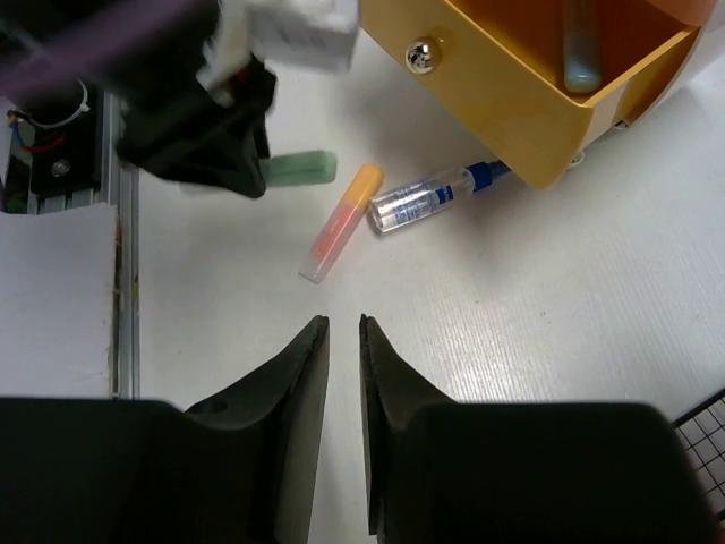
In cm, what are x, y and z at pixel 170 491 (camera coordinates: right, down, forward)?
(-1.6, 1.8, 3.7)

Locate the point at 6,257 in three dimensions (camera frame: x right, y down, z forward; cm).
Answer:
(-34.7, -2.0, 42.7)

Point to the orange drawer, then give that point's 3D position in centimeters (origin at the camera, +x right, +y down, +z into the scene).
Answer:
(521, 102), at (9.0, -10.0, 24.9)

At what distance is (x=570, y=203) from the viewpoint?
38.8cm

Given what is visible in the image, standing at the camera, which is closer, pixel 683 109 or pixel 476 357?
pixel 476 357

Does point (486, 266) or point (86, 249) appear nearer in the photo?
point (486, 266)

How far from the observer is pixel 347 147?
43.2 centimetres

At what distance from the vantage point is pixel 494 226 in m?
0.388

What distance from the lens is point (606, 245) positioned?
1.219 ft

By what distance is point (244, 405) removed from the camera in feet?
0.253

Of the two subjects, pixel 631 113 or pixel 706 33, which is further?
pixel 631 113

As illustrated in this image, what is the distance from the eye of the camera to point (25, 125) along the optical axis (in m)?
0.476

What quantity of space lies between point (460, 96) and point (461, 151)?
0.126 meters

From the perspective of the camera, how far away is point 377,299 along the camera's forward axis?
377 mm

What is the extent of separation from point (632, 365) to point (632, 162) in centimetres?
18.4

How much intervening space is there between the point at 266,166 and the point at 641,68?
229 millimetres

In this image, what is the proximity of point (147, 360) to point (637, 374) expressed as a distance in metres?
0.397

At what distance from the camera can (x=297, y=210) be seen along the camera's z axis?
1.358 feet
